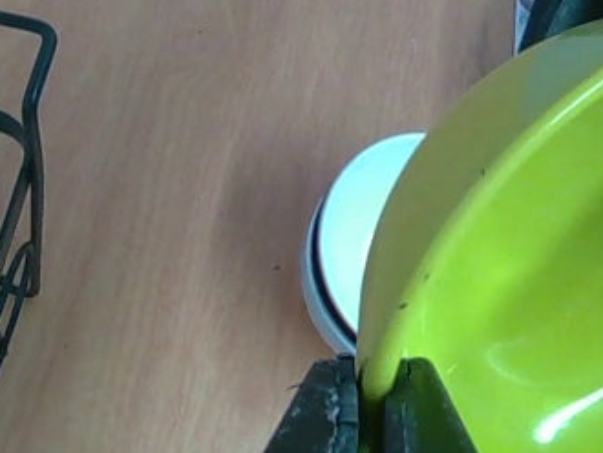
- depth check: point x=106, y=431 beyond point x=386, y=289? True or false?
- true
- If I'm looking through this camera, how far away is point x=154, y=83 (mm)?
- 450 mm
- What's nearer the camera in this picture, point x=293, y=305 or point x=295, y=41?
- point x=293, y=305
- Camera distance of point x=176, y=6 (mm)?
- 475 mm
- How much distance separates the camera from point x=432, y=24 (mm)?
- 521 mm
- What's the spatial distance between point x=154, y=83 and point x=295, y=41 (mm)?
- 102 mm
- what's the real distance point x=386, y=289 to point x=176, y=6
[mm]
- 427 mm
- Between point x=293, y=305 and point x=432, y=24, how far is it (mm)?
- 244 mm
